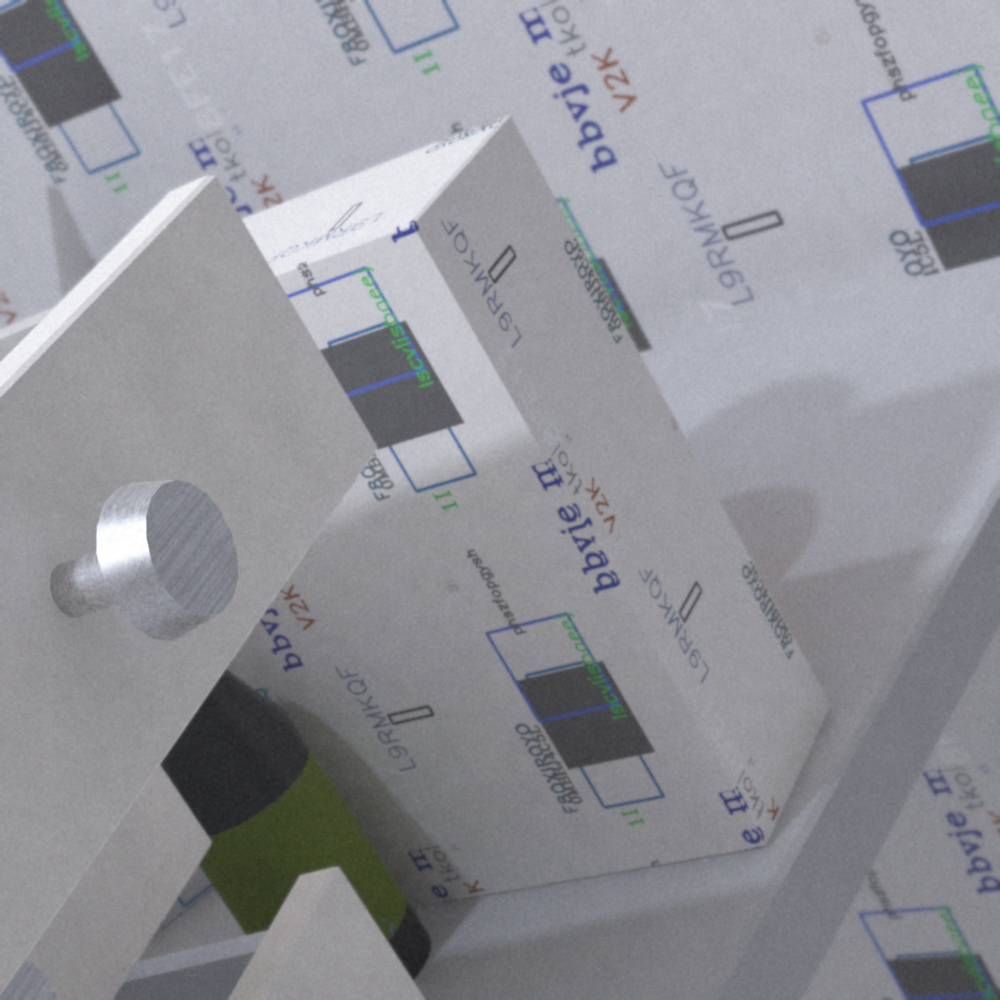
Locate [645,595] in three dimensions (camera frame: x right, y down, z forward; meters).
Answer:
(0.038, 0.025, 0.641)

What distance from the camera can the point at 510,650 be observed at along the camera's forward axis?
65.8 cm

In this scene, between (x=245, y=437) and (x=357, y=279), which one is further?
(x=357, y=279)

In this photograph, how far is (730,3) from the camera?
98.7 cm

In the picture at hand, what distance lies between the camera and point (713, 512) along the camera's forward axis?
2.232 ft

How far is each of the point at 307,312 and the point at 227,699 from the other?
0.377 ft

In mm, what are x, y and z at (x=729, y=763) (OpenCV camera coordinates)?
(62, 71, 656)

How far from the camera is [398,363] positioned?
619 mm

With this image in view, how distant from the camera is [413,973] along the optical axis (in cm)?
69.5

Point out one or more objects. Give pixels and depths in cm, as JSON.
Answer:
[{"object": "box", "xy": [515, 554], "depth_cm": 63.9}]

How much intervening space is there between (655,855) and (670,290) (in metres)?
0.45

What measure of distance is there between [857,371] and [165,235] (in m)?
0.48

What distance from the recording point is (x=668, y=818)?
0.67m

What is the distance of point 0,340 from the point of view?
1.730 feet

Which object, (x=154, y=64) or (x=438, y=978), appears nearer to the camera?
(x=438, y=978)

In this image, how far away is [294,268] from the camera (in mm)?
615

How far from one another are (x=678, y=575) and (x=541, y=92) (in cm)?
44.6
